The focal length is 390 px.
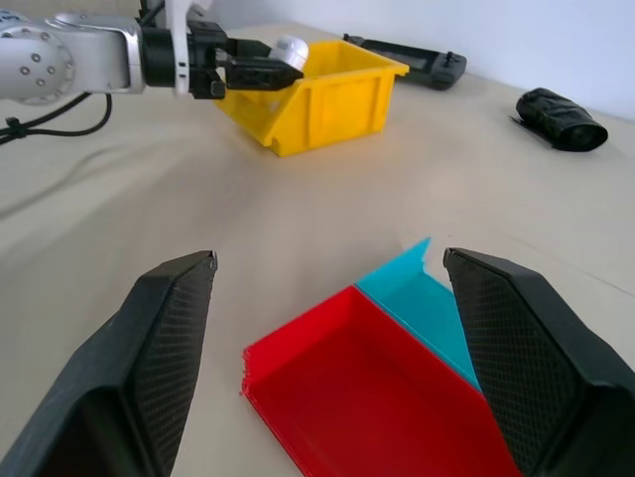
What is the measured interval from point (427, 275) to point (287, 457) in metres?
0.163

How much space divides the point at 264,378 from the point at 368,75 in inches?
12.76

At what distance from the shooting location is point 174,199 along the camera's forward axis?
352 mm

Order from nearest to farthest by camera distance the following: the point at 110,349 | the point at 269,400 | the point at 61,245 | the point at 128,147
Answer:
the point at 110,349 < the point at 269,400 < the point at 61,245 < the point at 128,147

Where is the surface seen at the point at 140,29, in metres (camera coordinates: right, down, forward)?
(-0.134, -0.162, 0.301)

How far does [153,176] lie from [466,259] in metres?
0.350

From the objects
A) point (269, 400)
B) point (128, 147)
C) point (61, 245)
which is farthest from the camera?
point (128, 147)

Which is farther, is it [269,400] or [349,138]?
[349,138]

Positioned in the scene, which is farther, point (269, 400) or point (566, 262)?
point (566, 262)

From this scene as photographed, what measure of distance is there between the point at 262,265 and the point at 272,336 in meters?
0.090

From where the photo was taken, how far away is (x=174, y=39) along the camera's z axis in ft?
1.008

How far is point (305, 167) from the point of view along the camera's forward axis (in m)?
0.406

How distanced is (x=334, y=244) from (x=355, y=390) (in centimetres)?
12.3

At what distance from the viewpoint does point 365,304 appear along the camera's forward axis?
0.751 feet

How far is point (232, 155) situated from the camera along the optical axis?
1.371ft

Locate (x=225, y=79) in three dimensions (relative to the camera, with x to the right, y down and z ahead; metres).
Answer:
(-0.076, -0.137, 0.339)

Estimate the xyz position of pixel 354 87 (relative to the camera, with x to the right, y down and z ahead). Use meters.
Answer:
(0.043, -0.159, 0.414)

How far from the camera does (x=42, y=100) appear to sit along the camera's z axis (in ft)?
0.926

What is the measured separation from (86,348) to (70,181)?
1.200ft

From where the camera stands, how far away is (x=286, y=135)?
1.319 ft

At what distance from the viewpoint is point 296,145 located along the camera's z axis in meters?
0.417

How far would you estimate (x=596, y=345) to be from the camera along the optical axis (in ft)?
0.197

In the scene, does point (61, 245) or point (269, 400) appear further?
point (61, 245)
